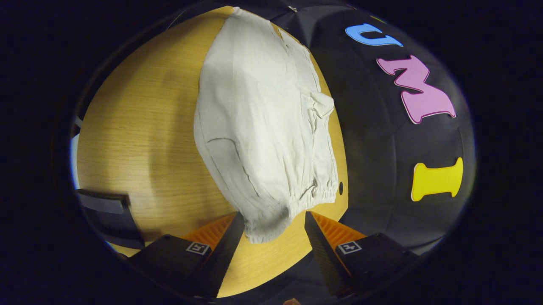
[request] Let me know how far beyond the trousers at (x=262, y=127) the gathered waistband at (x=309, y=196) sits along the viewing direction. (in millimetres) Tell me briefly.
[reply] Close to 51 millimetres.
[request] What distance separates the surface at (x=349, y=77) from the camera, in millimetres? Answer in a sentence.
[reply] The camera is 506 millimetres from the surface at (x=349, y=77).
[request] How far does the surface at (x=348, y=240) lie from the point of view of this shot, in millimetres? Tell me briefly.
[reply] 71 millimetres from the camera.
